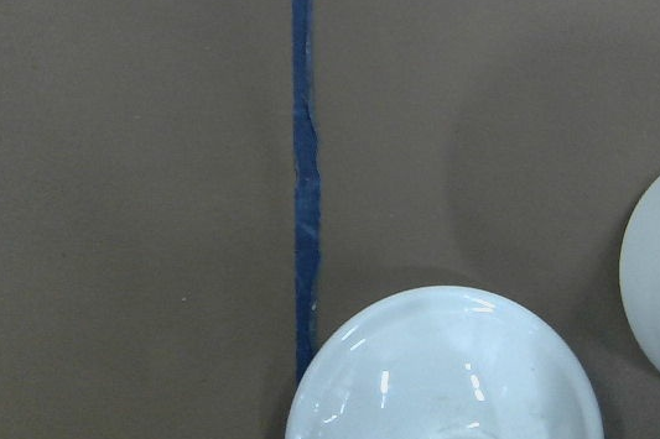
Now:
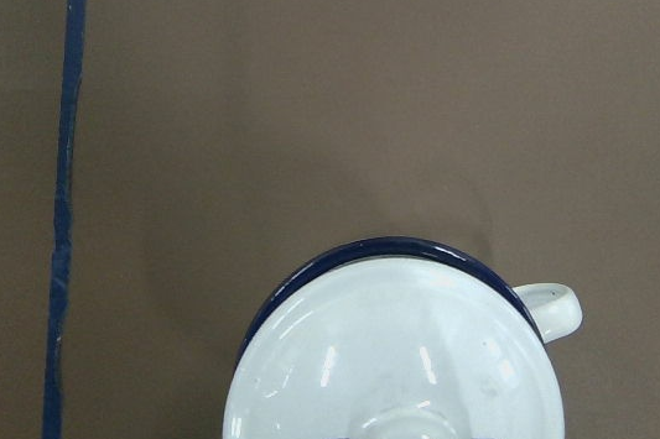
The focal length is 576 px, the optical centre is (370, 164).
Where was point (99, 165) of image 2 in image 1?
[350, 67]
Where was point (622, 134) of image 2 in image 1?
out of view
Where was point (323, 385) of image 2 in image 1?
moved
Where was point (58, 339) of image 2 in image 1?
[313, 307]
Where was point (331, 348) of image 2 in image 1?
moved
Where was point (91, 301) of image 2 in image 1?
[353, 252]
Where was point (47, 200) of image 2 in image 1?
[283, 118]
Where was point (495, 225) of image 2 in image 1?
out of view
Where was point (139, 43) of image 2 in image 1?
out of view
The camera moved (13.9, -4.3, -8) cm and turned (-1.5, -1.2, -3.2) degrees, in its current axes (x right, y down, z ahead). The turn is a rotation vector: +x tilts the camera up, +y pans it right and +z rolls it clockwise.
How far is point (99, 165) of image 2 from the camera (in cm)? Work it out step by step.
In image 1: (350, 67)
Lens distortion: small
Corrected for the turn = (350, 67) rotated by (1.5, 1.2, 3.2) degrees = (368, 51)
Disparity in x = 368 − 99 = 269 px
Pixels from centre = 368 − 370 = -2 px
Depth = (focal length × move right − pixels from centre × move ahead) / disparity = (576 × 13.9 − (-2) × (-8)) / 269 = (8006.4 − 16) / 269 = 7990.4 / 269 = 29.7 cm
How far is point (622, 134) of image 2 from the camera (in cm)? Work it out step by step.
In image 1: out of view, so can't triangulate
Depth ≈ 30.7 cm
